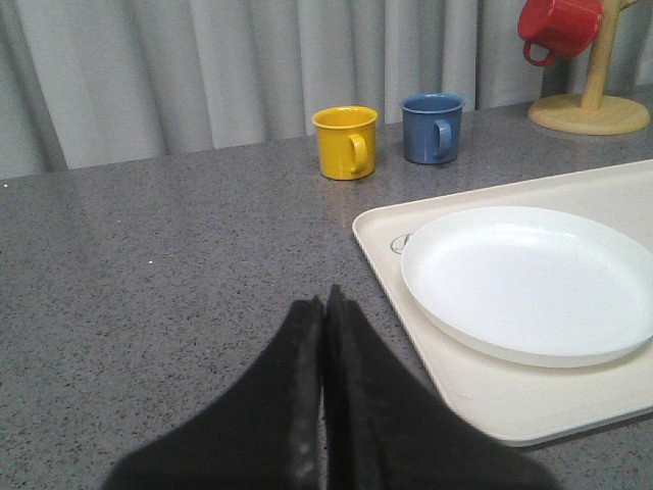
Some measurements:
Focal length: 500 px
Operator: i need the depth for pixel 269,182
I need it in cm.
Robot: Maybe 61.1 cm.
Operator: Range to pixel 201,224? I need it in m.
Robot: About 0.528 m from the camera.
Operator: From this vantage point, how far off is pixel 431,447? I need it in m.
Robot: Around 0.064 m.
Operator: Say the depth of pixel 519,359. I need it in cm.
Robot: That's 31.7 cm.
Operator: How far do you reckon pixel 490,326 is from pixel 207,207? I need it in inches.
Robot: Close to 13.2 in.
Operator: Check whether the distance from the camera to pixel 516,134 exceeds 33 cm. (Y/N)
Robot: Y
